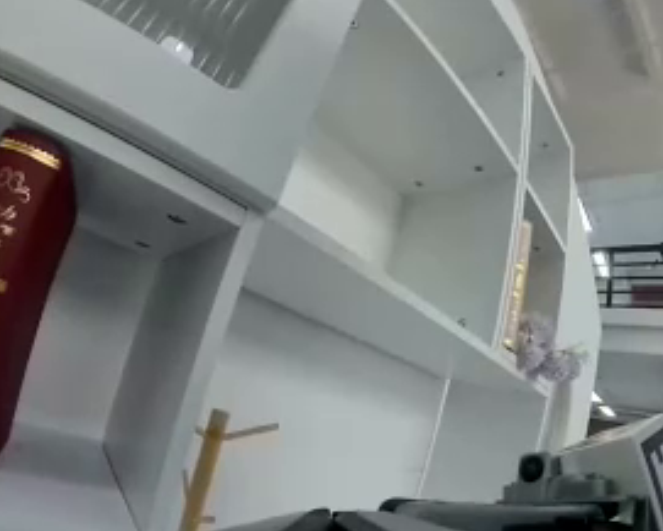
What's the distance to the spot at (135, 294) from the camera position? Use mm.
Around 403 millimeters.
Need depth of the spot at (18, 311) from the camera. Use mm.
Approximately 196 millimeters.
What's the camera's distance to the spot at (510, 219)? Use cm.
I'd estimate 57.8 centimeters.
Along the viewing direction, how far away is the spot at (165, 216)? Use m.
0.277 meters, roughly.
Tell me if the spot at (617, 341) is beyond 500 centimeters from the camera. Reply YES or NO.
NO
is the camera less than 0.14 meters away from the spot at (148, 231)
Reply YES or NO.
NO
